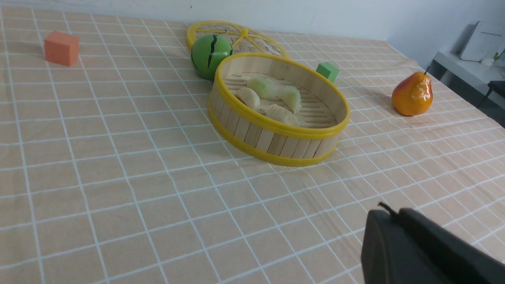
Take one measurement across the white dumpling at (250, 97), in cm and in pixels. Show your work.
Real size ~ 4.4 cm
Endpoints: (240, 88), (259, 106)
Size in pixels = sqrt((259 - 240)**2 + (106 - 88)**2) = 26 px
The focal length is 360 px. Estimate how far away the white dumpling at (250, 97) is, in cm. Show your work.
Distance from the camera = focal length * real size / size in pixels = 360 * 4.4 / 26 = 60.9 cm
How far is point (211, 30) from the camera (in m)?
0.794
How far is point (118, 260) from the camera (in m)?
0.346
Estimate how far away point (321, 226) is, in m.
0.474
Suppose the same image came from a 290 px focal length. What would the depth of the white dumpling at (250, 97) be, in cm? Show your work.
Distance from the camera = focal length * real size / size in pixels = 290 * 4.4 / 26 = 49.1 cm
